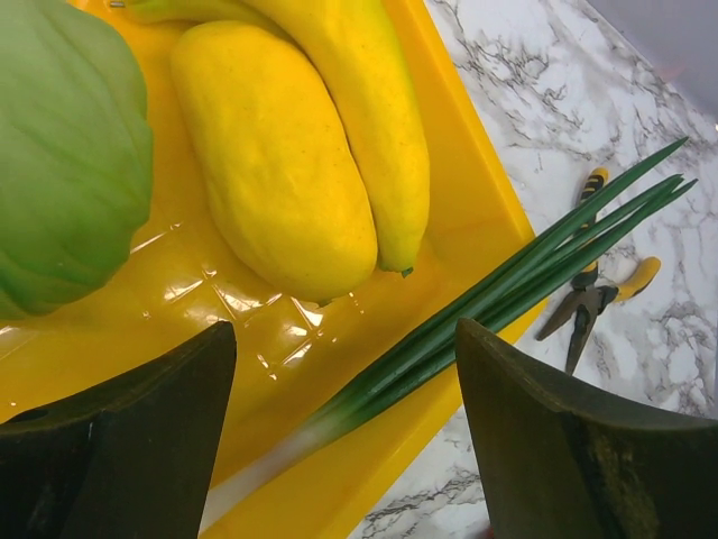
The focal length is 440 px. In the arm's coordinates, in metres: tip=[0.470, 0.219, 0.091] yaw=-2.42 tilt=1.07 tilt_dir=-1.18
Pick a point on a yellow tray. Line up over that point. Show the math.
Yellow tray: at (181, 283)
Going straight down, the gripper lands at: (275, 328)
Offset right in the picture ≈ -0.042 m
Offset up in the picture ≈ 0.019 m
Picture right, in the arm's axes = (cos(yaw), sin(yaw)) = (cos(-2.42), sin(-2.42)) = (-0.751, -0.661)
Picture up, in the arm's axes = (-sin(yaw), cos(yaw)) = (0.661, -0.751)
Move = offset right · picture right + offset up · picture up = -0.042 · (-0.751, -0.661) + 0.019 · (0.661, -0.751) = (0.044, 0.013) m
New position = tip + move = (0.470, 0.219) + (0.044, 0.013) = (0.514, 0.232) m
Distance to move = √(0.044² + 0.013²) = 0.046 m
Lined up to begin with (within 0.02 m)? 0.046 ≥ 0.02, so no
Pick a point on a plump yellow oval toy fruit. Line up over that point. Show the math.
Plump yellow oval toy fruit: at (290, 210)
Going straight down, the gripper lands at: (275, 328)
Offset right in the picture ≈ -0.015 m (measured in the arm's xy plane; from this camera angle, the point appears right of the landing spot)
Offset up in the picture ≈ 0.042 m
Picture right, in the arm's axes = (cos(yaw), sin(yaw)) = (cos(-2.42), sin(-2.42)) = (-0.751, -0.661)
Picture up, in the arm's axes = (-sin(yaw), cos(yaw)) = (0.661, -0.751)
Move = offset right · picture right + offset up · picture up = -0.015 · (-0.751, -0.661) + 0.042 · (0.661, -0.751) = (0.039, -0.022) m
New position = tip + move = (0.470, 0.219) + (0.039, -0.022) = (0.509, 0.197) m
Distance to move = √(0.039² + (-0.022)²) = 0.045 m
Lined up to begin with (within 0.02 m)? 0.045 ≥ 0.02, so no
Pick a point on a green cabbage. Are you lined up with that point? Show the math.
Green cabbage: at (75, 134)
Going straight down, the gripper lands at: (275, 328)
Offset right in the picture ≈ -0.080 m
Offset up in the picture ≈ 0.047 m
Picture right, in the arm's axes = (cos(yaw), sin(yaw)) = (cos(-2.42), sin(-2.42)) = (-0.751, -0.661)
Picture up, in the arm's axes = (-sin(yaw), cos(yaw)) = (0.661, -0.751)
Move = offset right · picture right + offset up · picture up = -0.080 · (-0.751, -0.661) + 0.047 · (0.661, -0.751) = (0.091, 0.018) m
New position = tip + move = (0.470, 0.219) + (0.091, 0.018) = (0.561, 0.237) m
Distance to move = √(0.091² + 0.018²) = 0.093 m
Lined up (within 0.02 m)? 0.093 ≥ 0.02, so no
